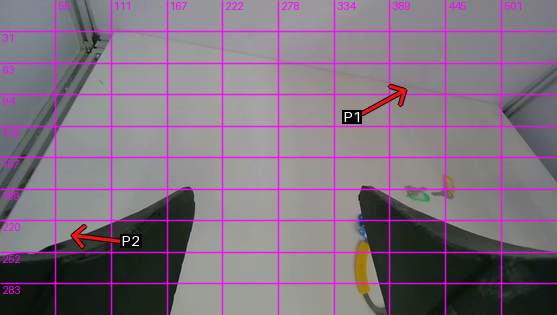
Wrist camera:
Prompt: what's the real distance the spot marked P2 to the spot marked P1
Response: ~80.1 cm

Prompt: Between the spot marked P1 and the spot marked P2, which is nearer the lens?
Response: the spot marked P2

